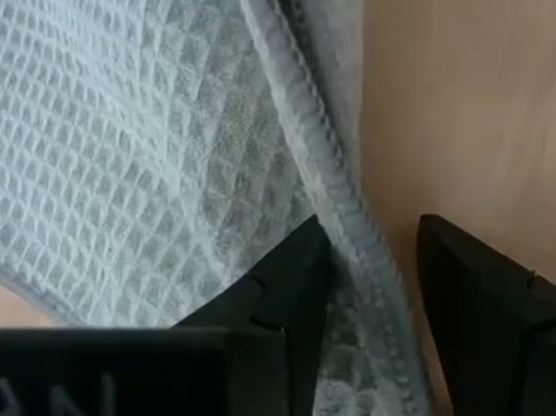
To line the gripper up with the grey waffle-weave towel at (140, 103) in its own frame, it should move 6 cm left and 3 cm up.
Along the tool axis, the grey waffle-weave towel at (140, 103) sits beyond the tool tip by 3 cm.
